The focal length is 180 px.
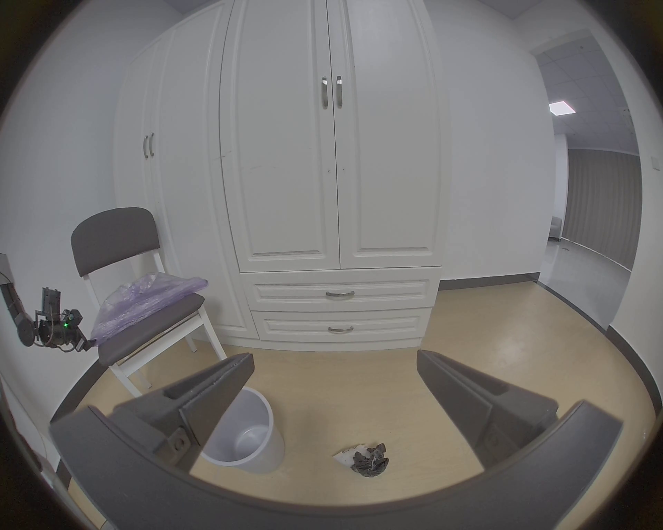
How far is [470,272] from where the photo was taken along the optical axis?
1.228 meters

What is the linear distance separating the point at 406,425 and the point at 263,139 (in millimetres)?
1079

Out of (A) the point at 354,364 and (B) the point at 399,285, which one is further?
(A) the point at 354,364

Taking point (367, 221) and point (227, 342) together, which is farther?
point (227, 342)

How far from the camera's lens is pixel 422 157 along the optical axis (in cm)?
49.2

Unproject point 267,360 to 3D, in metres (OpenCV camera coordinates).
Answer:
(-0.314, 0.461, 0.781)

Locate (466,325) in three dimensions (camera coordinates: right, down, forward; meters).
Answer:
(0.809, 0.362, 0.893)

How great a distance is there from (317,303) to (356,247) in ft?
0.895

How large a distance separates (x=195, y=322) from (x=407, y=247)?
2.554ft

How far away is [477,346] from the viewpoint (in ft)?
2.410

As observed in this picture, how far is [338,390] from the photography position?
63.2 centimetres

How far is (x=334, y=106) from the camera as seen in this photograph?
444 mm

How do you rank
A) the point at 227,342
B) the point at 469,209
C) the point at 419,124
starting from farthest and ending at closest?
the point at 469,209, the point at 227,342, the point at 419,124

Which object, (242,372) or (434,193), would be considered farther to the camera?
(434,193)

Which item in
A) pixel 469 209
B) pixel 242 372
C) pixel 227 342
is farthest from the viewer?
pixel 469 209

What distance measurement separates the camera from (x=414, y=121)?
447 millimetres

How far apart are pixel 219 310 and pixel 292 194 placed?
63.8 cm

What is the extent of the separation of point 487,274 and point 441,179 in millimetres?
1236

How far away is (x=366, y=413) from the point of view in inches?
20.90

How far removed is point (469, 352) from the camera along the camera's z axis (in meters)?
0.713

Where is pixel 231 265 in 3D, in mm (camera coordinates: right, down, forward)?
(-399, -2, 661)

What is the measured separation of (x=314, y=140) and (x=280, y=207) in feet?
0.797

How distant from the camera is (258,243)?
24.61 inches
